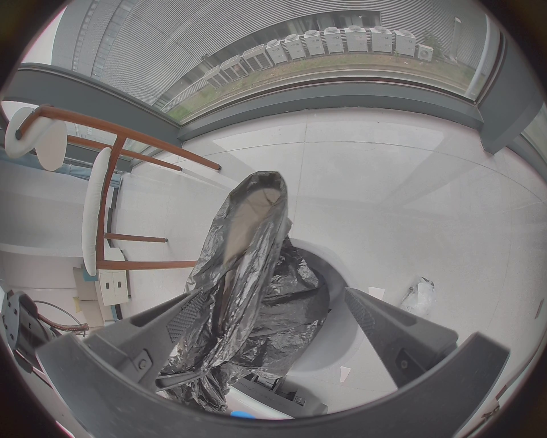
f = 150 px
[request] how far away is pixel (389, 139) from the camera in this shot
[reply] 0.314 metres.
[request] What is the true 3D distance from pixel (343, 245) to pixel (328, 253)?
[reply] 0.045 metres.
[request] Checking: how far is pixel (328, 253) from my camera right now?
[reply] 0.374 metres.
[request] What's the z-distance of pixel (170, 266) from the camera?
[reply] 0.436 metres.
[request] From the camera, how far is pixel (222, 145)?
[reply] 0.590 metres.
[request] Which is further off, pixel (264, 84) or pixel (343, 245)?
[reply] Pixel (264, 84).
